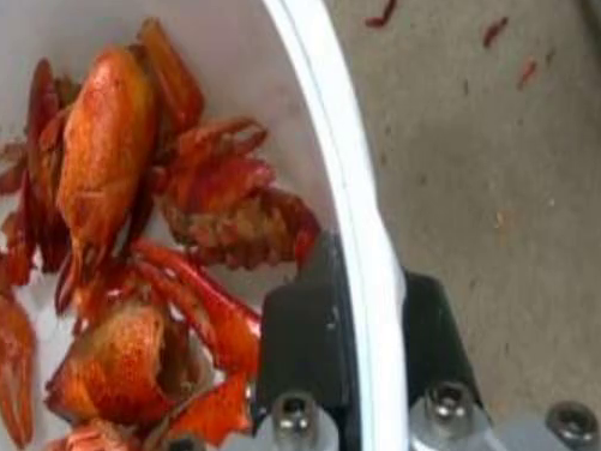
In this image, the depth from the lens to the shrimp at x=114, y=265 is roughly 7.2 inches.
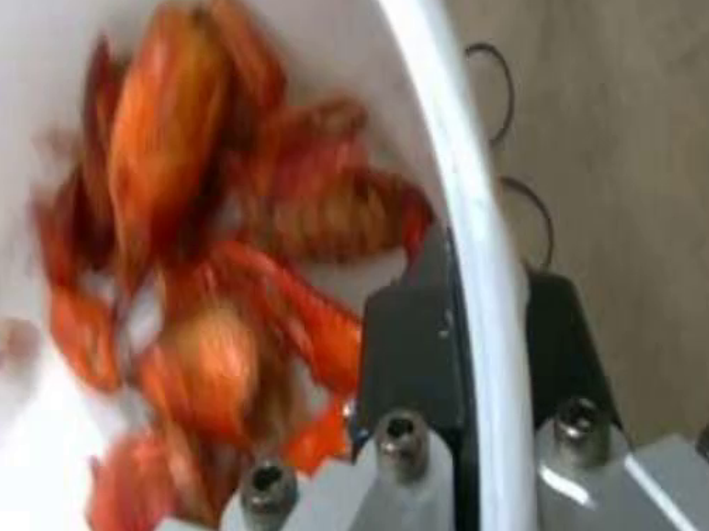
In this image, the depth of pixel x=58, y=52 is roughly 7.8 inches.
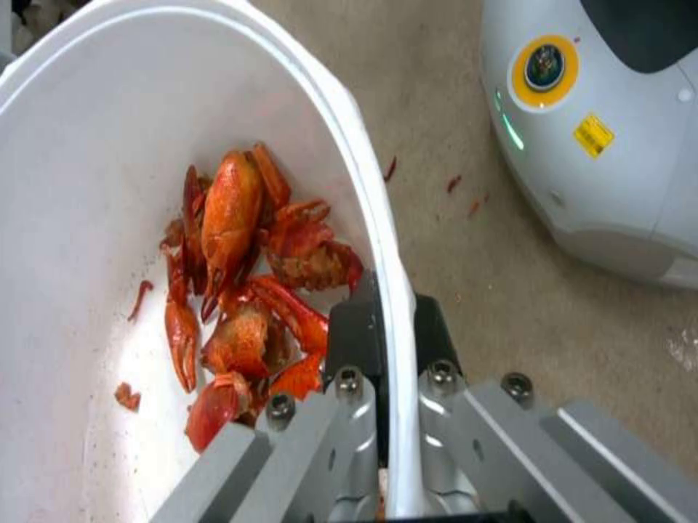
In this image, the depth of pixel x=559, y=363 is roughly 26.4 inches.
